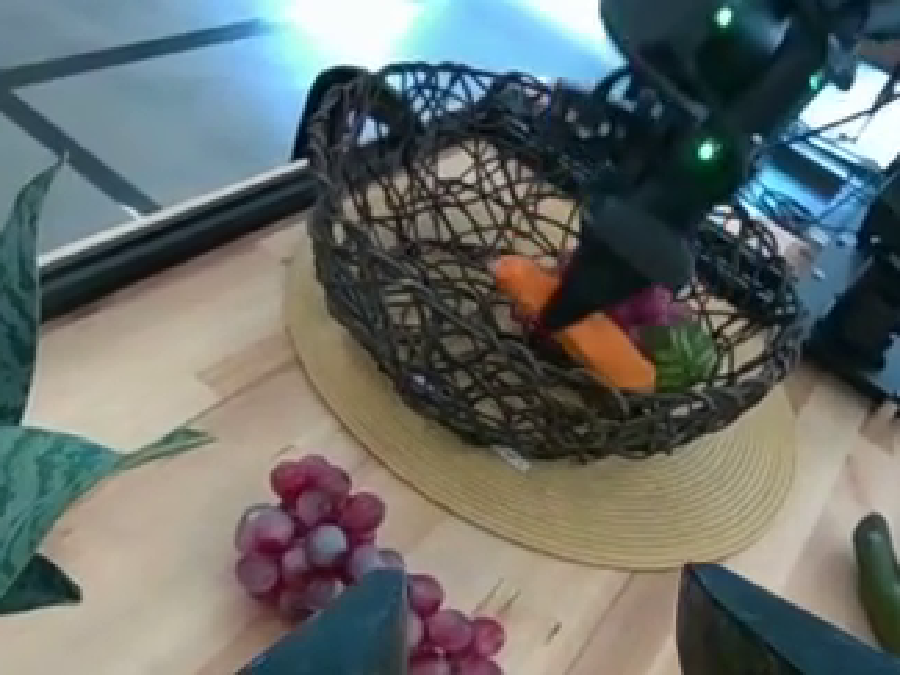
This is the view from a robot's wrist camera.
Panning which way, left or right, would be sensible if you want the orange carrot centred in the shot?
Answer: right
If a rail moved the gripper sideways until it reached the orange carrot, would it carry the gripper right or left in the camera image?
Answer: right
